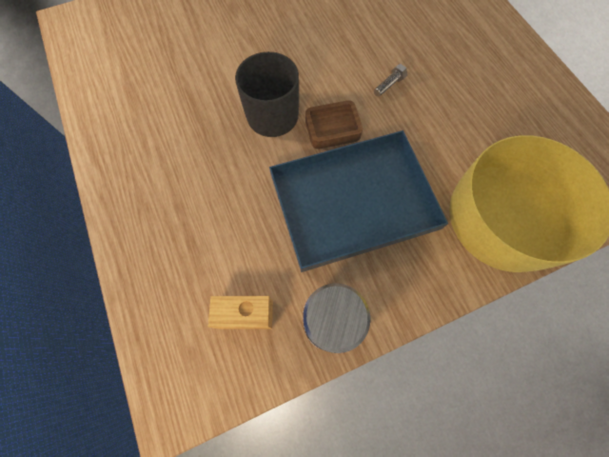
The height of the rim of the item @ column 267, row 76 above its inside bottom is 8.7 cm.
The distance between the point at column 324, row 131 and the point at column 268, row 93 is 12.7 cm.
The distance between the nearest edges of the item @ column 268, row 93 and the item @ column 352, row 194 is 6.5 cm.
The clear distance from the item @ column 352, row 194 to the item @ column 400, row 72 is 8.6 cm.
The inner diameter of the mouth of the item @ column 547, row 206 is 18.0 cm.
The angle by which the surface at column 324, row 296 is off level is 1°.
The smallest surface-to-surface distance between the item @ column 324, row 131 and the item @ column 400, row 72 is 5.0 cm.
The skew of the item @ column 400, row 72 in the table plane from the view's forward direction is 45°.
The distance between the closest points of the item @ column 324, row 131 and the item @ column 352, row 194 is 1.7 cm.
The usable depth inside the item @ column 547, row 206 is 7.7 cm.
